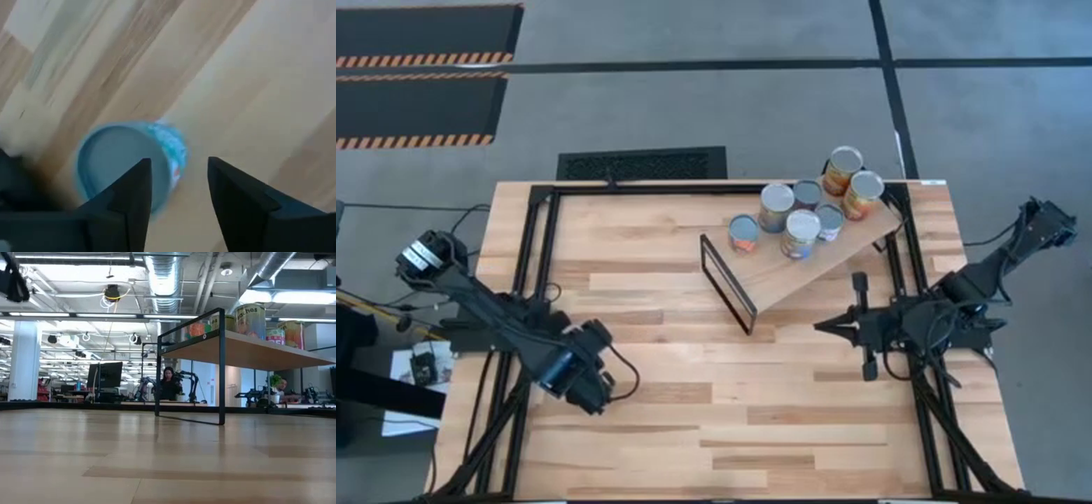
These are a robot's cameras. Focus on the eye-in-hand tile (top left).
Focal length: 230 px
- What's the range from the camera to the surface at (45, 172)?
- 220 millimeters or so.
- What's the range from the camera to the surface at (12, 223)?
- 34 millimeters or so.
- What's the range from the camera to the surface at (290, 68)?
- 176 millimeters or so.
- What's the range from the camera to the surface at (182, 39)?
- 188 millimeters or so.
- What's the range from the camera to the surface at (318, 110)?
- 175 millimeters or so.
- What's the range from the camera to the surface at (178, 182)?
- 198 millimeters or so.
